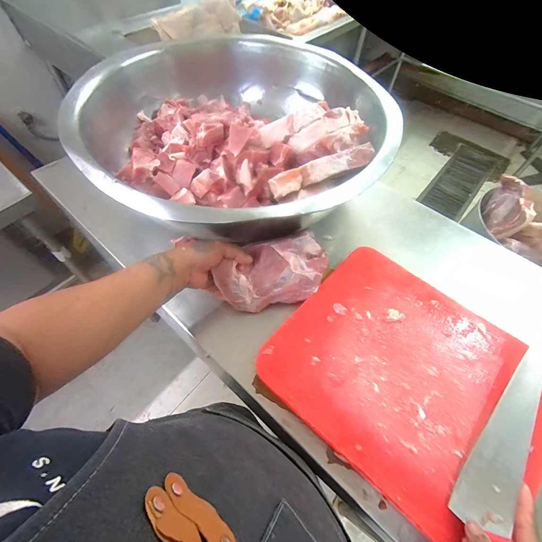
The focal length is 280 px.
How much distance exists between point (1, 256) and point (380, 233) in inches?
39.24

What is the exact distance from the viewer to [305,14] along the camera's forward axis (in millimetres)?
1391

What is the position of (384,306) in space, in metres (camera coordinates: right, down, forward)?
(0.204, 0.064, 0.505)

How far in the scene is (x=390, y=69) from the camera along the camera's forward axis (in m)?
2.158

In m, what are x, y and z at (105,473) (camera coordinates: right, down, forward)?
(-0.103, 0.126, 0.175)

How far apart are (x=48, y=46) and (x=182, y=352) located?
55.86 inches

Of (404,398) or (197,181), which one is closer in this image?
(404,398)

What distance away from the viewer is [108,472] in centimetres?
17.7

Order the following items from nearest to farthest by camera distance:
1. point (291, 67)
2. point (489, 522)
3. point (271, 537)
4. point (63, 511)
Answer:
point (63, 511)
point (271, 537)
point (489, 522)
point (291, 67)

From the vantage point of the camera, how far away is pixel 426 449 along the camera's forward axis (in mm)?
392

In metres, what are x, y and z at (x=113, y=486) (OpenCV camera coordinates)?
(-0.096, 0.131, 0.172)

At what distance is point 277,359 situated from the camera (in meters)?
0.449

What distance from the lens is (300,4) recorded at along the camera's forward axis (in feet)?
4.665

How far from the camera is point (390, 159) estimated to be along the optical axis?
20.16 inches

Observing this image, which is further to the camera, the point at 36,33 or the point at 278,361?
the point at 36,33

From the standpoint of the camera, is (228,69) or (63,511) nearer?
(63,511)

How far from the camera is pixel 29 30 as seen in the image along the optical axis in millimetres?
1055

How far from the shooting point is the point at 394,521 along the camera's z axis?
1.218ft

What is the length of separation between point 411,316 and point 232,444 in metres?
0.366

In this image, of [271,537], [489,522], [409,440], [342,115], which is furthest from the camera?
[342,115]

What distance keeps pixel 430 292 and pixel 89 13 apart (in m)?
1.760

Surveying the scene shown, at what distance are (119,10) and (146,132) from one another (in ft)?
3.867

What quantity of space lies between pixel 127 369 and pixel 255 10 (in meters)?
1.810
